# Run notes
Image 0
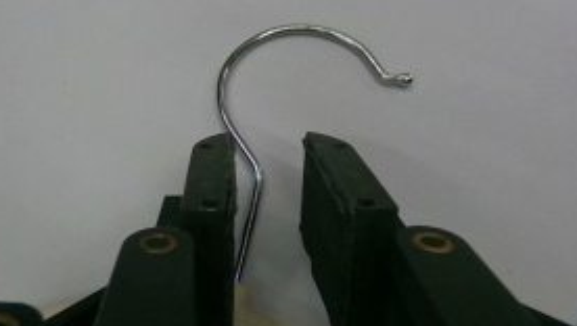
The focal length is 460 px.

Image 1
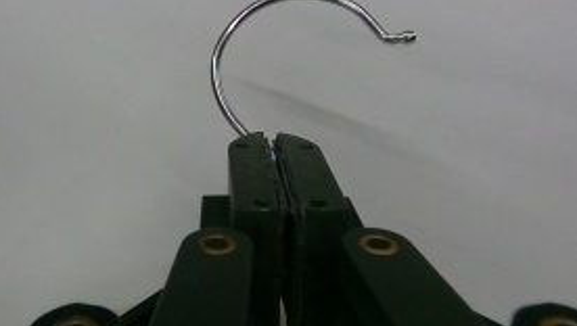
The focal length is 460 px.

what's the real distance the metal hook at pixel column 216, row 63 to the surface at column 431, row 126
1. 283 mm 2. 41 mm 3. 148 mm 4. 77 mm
4. 77 mm
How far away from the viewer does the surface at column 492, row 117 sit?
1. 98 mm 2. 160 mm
2. 160 mm
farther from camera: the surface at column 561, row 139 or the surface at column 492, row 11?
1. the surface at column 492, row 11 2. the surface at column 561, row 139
1. the surface at column 492, row 11
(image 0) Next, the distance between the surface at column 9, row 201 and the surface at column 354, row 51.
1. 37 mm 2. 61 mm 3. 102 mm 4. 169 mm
3. 102 mm
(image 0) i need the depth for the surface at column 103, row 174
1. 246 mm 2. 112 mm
2. 112 mm
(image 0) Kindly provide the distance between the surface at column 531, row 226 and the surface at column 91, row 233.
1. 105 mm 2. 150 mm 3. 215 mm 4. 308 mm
1. 105 mm
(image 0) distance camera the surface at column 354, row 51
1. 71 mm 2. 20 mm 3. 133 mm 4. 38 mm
3. 133 mm
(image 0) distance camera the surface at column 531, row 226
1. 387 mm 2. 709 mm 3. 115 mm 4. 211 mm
3. 115 mm
